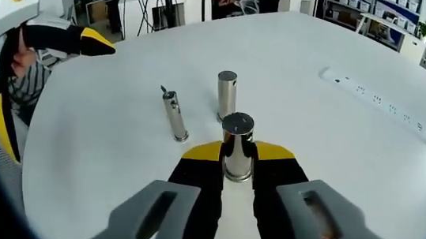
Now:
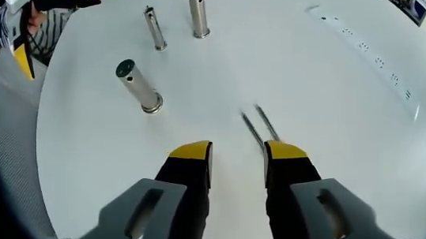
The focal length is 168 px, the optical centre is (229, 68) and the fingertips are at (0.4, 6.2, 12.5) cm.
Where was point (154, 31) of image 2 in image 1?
[175, 121]
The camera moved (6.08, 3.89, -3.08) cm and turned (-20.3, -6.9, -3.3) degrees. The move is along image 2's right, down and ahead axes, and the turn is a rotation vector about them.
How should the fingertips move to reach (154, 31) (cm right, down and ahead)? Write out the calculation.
Match in image 1: (175, 121)
Lens distortion: too large to triangulate
Depth ~ 19.7 cm
Right of the camera ~ -9.7 cm
Down from the camera ~ -4.8 cm
From the fingertips = (right, down, depth) - fingertips = (-9.7, -4.8, 19.7) - (0.4, 6.2, 12.5) = (-10.1, -11.0, 7.2) cm
Is that point where the fingertips would close? no
